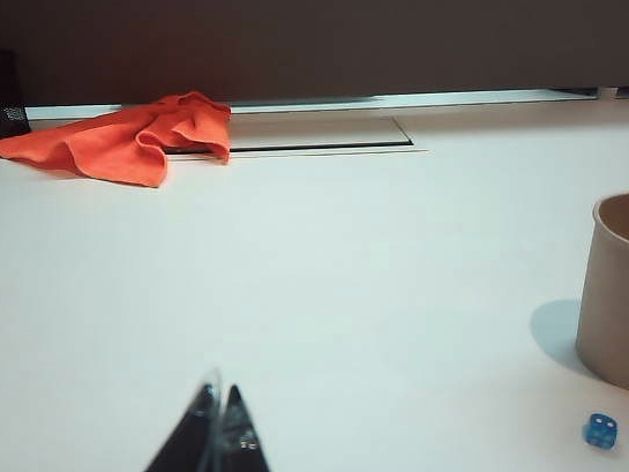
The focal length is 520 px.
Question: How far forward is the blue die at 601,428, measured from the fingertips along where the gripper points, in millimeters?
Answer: 107 millimeters

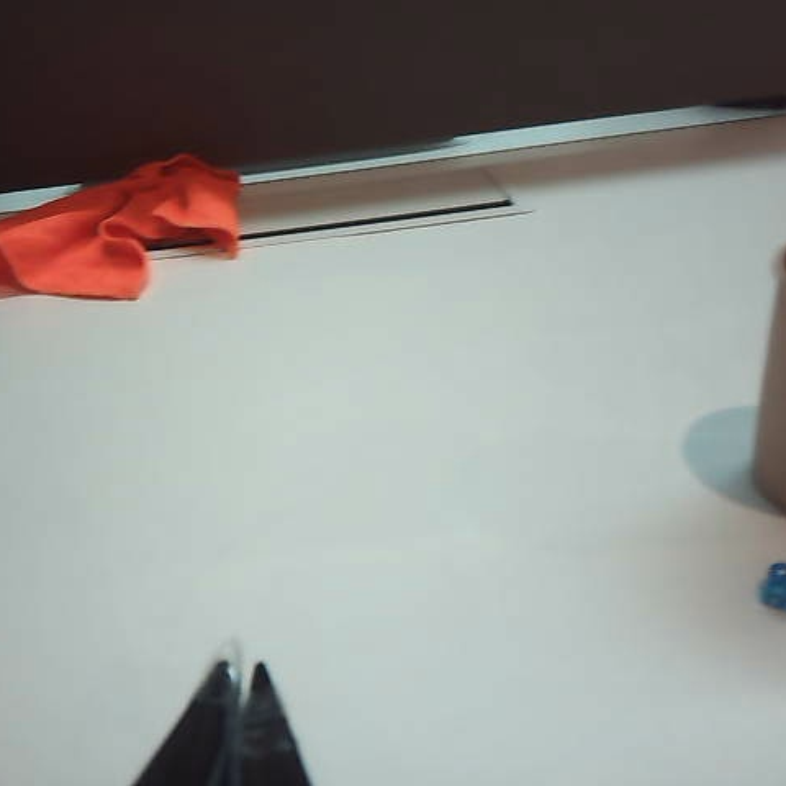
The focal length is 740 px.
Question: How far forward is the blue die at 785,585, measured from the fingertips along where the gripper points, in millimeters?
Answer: 123 millimeters

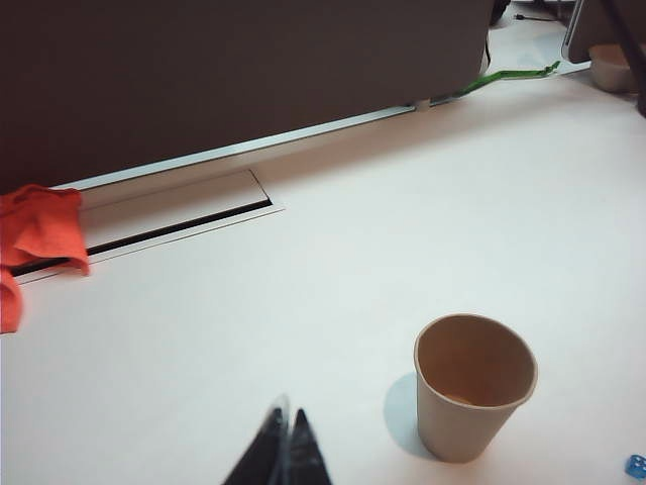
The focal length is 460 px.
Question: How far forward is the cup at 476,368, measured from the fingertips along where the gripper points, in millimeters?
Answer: 190 millimeters

